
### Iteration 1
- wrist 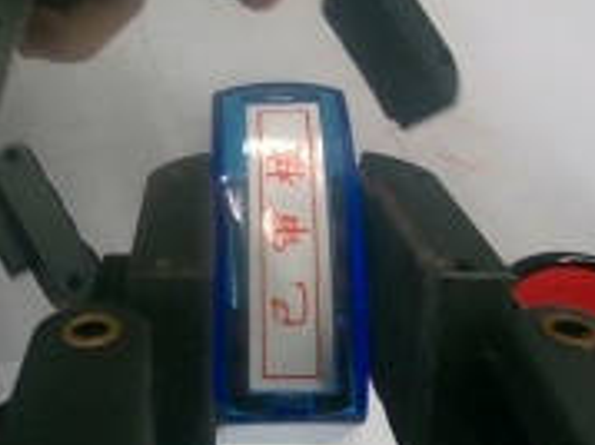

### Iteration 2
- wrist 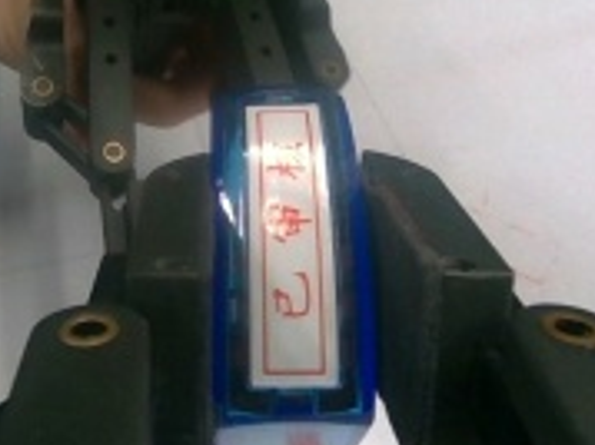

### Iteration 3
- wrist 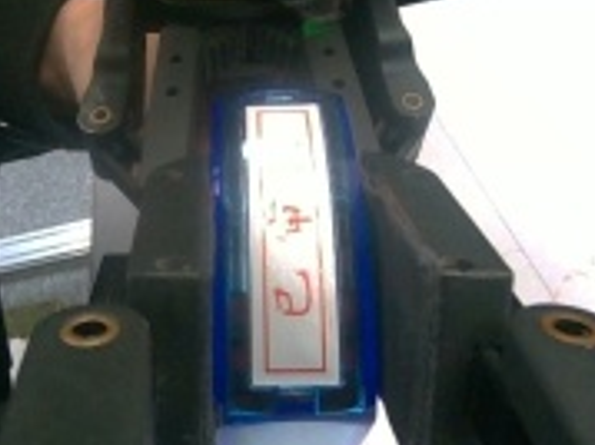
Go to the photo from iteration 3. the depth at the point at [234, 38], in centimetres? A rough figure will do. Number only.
18

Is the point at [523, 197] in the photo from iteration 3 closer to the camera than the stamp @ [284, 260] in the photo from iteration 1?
nope

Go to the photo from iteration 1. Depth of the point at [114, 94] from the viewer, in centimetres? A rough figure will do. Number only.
34

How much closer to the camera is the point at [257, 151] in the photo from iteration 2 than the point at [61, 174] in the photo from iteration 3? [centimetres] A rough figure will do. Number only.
146

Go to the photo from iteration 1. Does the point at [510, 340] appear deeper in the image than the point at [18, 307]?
nope

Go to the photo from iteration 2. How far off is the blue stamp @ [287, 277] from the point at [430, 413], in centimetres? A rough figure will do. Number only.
2

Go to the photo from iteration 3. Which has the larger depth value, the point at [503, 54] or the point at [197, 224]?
point at [503, 54]

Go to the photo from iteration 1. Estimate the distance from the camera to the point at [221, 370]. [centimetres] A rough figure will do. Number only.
9

